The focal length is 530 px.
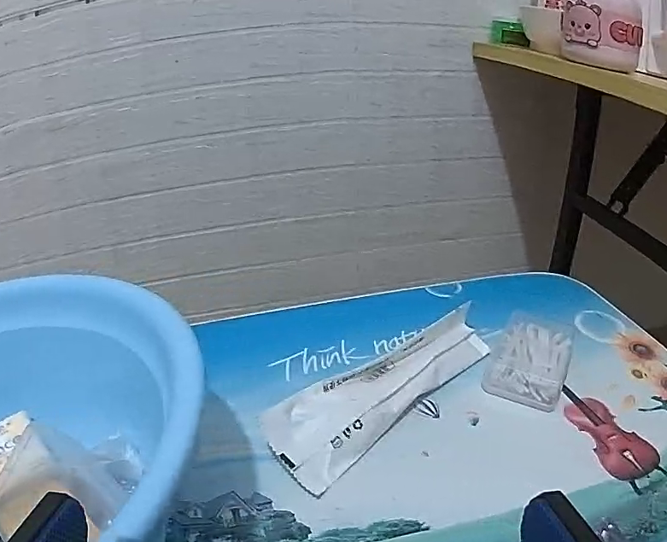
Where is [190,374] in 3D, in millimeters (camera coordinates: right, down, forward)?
(-56, 40, 196)

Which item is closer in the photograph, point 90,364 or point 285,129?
point 90,364

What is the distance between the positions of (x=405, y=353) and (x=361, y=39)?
0.58 m

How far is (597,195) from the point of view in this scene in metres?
0.95

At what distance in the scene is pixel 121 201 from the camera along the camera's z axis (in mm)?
759

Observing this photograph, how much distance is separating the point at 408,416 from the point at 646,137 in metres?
0.91

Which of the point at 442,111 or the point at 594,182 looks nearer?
the point at 442,111

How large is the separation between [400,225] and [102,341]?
69.7 cm

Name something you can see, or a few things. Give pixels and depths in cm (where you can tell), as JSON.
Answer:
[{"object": "long white sachet", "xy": [372, 398], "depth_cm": 29.8}, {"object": "light blue basin", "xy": [168, 381]}, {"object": "yellow-and-white packet", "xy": [23, 457], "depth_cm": 23.4}]

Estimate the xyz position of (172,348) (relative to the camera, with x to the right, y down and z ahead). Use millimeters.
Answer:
(-68, 32, 215)

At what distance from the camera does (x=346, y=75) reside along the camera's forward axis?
765 mm

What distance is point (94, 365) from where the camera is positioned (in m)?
0.27

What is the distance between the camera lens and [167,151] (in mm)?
746

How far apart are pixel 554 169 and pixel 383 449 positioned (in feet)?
2.68

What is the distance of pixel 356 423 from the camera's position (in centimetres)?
28.4

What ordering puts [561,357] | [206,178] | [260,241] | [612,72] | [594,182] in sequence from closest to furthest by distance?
[561,357]
[612,72]
[206,178]
[260,241]
[594,182]

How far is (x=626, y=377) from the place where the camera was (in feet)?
1.12

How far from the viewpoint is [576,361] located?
362mm
